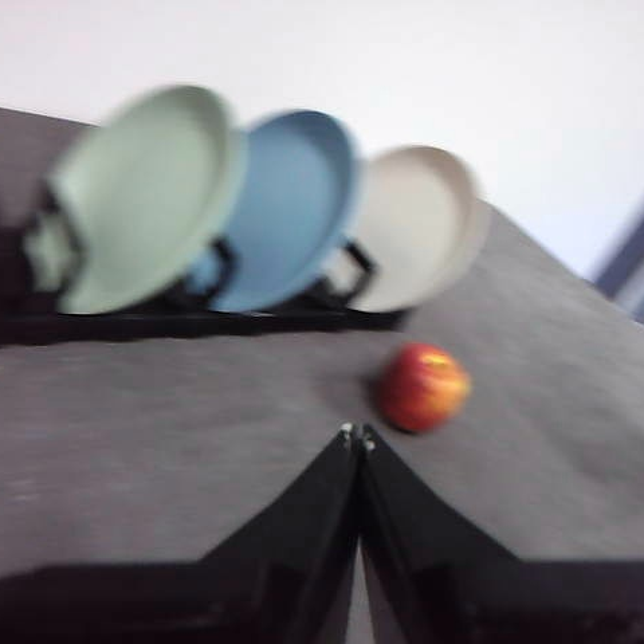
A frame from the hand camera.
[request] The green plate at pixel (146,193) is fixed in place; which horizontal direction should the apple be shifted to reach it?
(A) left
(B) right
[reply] (A) left
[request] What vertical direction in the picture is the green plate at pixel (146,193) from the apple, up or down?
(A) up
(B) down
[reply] (A) up
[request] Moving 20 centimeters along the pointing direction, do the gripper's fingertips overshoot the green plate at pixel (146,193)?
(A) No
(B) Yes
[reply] (A) No
